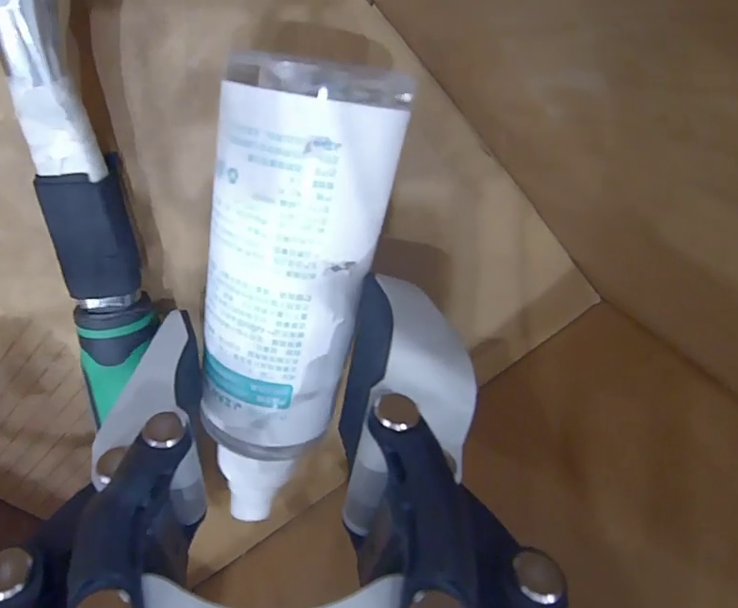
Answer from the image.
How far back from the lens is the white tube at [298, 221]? about 91 millimeters
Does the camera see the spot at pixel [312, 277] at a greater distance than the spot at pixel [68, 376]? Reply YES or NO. NO
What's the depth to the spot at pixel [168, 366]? about 100 millimeters
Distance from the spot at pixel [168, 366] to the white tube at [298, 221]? about 45 millimeters
